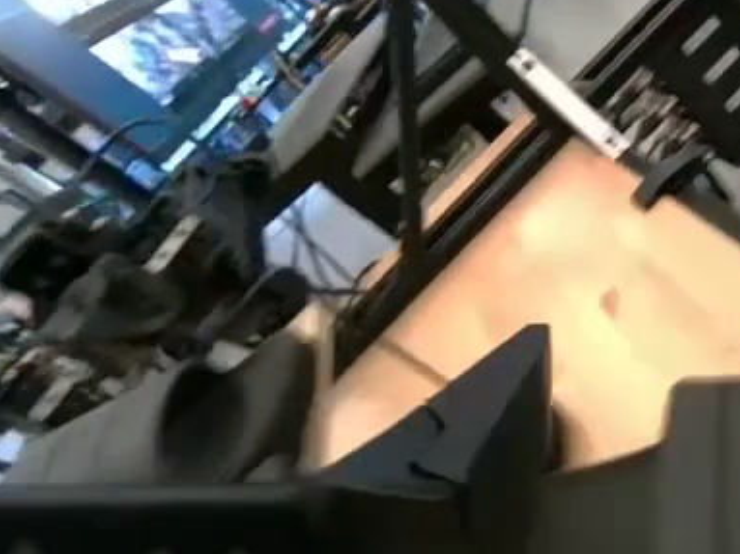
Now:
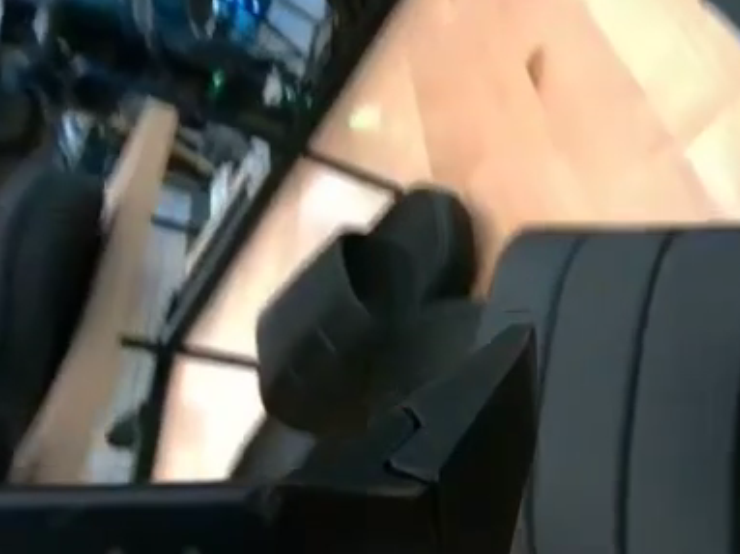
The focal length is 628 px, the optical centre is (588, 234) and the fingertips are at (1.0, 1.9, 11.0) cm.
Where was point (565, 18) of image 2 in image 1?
[633, 270]
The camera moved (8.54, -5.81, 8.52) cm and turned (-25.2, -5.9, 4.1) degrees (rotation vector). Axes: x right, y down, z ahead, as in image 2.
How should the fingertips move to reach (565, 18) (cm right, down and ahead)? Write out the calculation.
In image 1: (633, 270)
Lens distortion: small
With the camera's turn undone = (633, 270) rotated by (25.2, 5.9, -4.1) degrees = (698, -27)
Disparity in x = 698 - 565 = 133 px
Pixels from centre = 698 - 588 = 110 px
Depth = (focal length × move right - pixels from centre × move ahead) / disparity = (628 × 8.54 - 110 × 8.52) / 133 = (5363.12 - 937.2) / 133 = 4425.92 / 133 = 33.3 cm
Right of the camera = (x - centre x) × depth / focal length = (565 - 588) × 33.3 / 628 = -1.2 cm
Down from the camera = (y - centre y) × depth / focal length = (18 - 234) × 33.3 / 628 = -11.5 cm
From the fingertips = (right, down, depth) - fingertips = (-1.2, -11.5, 33.3) - (1.0, 1.9, 11.0) = (-2.2, -13.4, 22.3) cm
If I closed now, would that point be between the fingertips? no
